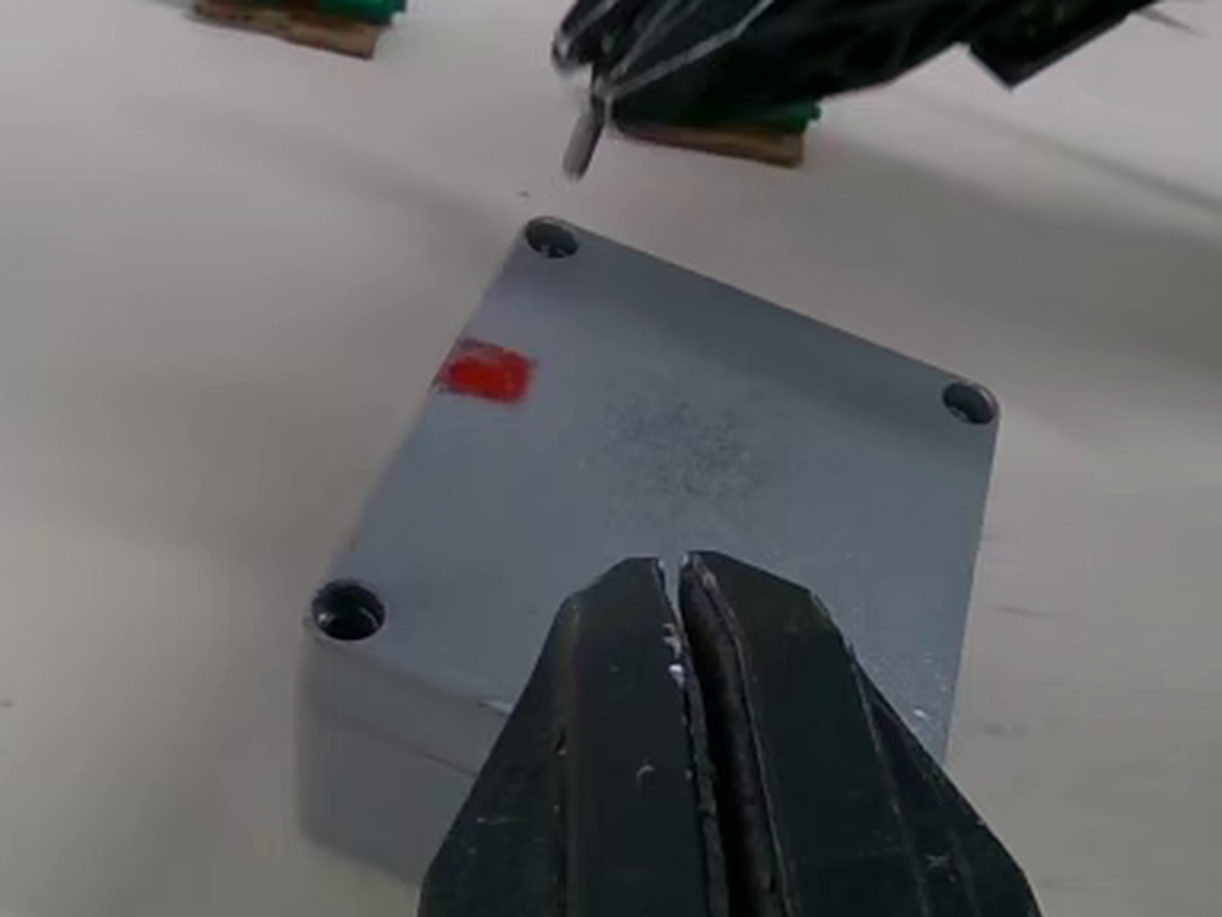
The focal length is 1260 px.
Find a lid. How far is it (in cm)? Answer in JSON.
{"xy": [682, 437], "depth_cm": 16.5}
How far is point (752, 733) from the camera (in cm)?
6.9
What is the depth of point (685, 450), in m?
0.164
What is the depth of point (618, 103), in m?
0.159
